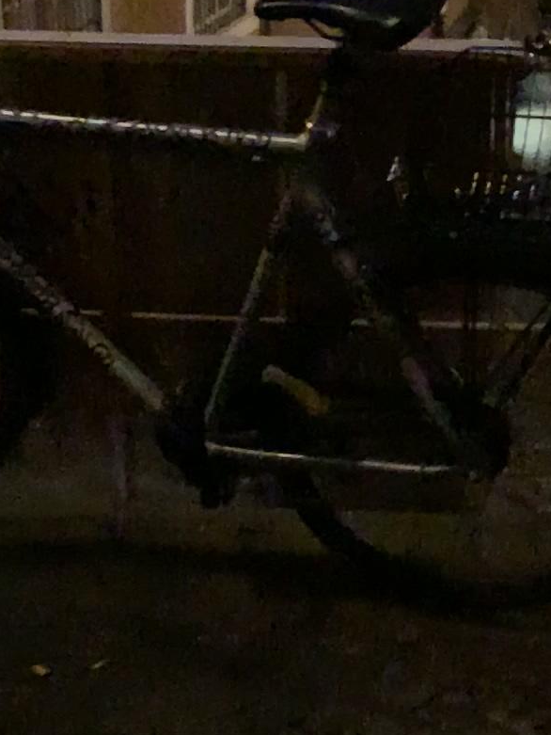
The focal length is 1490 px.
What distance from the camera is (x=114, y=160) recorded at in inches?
97.3

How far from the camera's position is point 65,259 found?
258 centimetres

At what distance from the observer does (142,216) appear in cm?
253

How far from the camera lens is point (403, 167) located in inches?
86.0

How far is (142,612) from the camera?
100 inches

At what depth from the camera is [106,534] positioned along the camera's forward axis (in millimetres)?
2768

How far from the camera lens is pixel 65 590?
8.58 feet

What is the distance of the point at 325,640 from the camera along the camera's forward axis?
97.2 inches

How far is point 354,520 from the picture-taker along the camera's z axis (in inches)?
111
